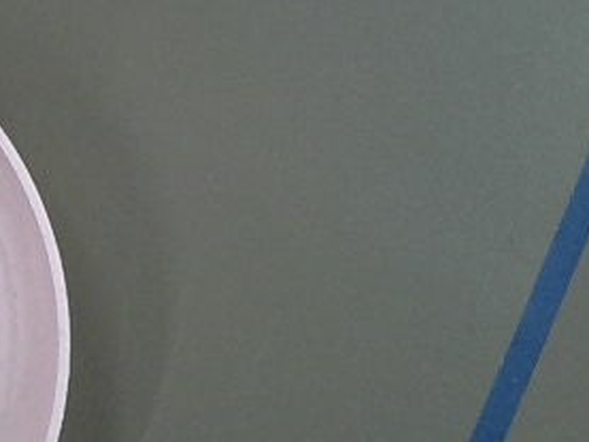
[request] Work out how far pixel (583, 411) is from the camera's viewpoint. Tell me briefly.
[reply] Estimated at 0.322 meters.
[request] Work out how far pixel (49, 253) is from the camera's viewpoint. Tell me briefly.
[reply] Estimated at 0.254 meters.
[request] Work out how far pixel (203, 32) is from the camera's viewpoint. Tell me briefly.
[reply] Estimated at 0.294 meters.
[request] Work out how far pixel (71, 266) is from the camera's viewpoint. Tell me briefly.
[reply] Estimated at 0.284 meters.
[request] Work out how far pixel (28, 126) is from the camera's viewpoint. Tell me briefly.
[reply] Estimated at 0.281 meters.
